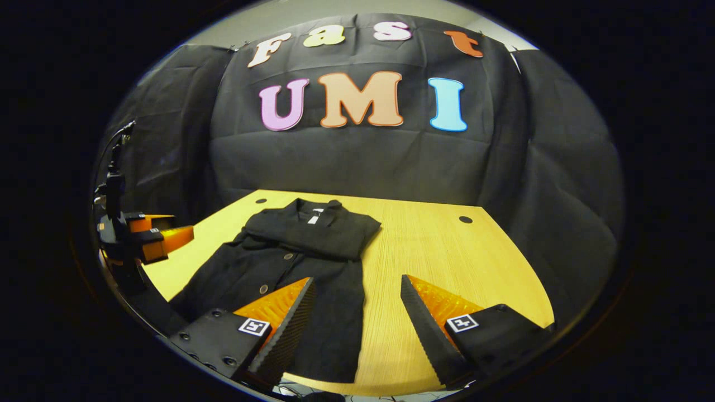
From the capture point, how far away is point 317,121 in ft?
2.36

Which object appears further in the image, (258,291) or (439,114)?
(439,114)

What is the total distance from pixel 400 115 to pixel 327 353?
34.49 inches

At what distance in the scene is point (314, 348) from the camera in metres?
0.21

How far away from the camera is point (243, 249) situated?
1.414 feet

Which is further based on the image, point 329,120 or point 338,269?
point 329,120

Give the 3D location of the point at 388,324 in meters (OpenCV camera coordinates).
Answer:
(0.058, 0.199, 0.253)

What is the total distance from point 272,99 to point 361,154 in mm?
586

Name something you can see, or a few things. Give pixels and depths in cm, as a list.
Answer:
- table [446, 262]: 40.2 cm
- garment [301, 245]: 41.9 cm

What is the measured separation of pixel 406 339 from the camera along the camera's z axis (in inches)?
8.70

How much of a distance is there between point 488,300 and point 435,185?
24.17 inches

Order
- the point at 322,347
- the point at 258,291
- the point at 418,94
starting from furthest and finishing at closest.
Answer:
the point at 418,94
the point at 258,291
the point at 322,347

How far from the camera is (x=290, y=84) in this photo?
2.071ft

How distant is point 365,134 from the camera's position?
0.72 metres

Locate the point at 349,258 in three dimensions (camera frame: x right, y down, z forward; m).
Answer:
(-0.007, 0.103, 0.413)

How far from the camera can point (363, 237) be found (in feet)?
1.57

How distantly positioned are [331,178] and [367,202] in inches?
8.71

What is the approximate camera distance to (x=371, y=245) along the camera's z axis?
1.588 feet
